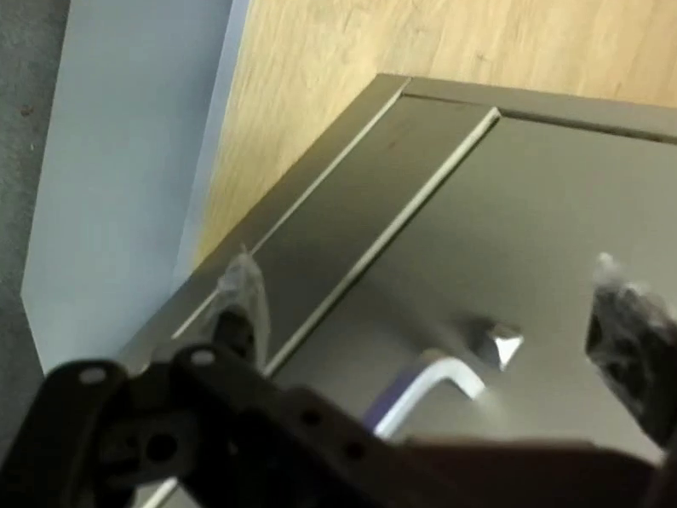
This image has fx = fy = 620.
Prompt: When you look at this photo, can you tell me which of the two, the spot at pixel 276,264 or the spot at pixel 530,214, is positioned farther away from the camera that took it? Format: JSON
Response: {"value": "spot at pixel 276,264"}

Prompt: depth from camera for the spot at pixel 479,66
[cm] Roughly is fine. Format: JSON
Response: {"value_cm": 52}

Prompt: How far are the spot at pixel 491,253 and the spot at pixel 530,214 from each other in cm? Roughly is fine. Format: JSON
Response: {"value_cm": 3}

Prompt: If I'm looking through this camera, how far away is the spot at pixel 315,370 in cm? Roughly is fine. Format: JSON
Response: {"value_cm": 31}

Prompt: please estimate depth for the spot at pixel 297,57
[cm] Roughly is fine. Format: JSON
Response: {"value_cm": 42}

